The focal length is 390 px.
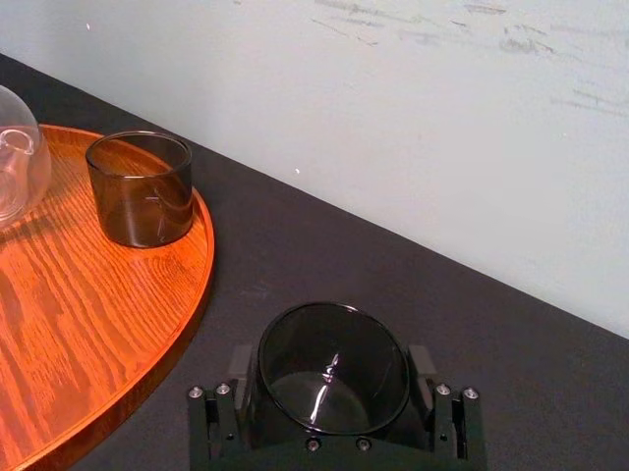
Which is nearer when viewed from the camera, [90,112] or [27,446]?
[27,446]

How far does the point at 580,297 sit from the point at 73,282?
365 millimetres

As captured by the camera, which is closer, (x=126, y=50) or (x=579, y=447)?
(x=579, y=447)

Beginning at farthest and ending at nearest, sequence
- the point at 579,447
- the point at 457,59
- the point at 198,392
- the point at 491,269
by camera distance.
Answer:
the point at 491,269 > the point at 457,59 > the point at 579,447 > the point at 198,392

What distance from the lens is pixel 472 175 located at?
0.987 ft

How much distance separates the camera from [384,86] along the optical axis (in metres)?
0.30

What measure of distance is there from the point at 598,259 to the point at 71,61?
0.60m

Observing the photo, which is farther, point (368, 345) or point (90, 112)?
point (90, 112)

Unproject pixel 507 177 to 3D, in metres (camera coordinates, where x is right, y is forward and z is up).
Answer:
(0.143, 0.288, 0.049)

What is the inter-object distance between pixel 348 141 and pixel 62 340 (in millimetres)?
255

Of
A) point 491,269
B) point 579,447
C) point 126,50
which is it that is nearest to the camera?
point 579,447

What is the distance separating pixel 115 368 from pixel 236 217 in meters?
0.16

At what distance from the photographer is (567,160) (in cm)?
26.5

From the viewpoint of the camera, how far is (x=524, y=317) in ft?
0.96

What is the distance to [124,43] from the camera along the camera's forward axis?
1.375 feet

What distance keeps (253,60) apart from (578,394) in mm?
361

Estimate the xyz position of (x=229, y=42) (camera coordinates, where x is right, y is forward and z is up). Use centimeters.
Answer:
(-8.0, 35.4, 18.4)

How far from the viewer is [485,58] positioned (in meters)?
0.26

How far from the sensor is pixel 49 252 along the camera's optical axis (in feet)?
0.84

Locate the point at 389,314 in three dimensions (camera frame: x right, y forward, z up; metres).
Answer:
(0.051, 0.270, -0.051)

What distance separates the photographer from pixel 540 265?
306 millimetres

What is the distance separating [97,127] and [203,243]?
9.38 inches

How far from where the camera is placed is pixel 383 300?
28.0cm
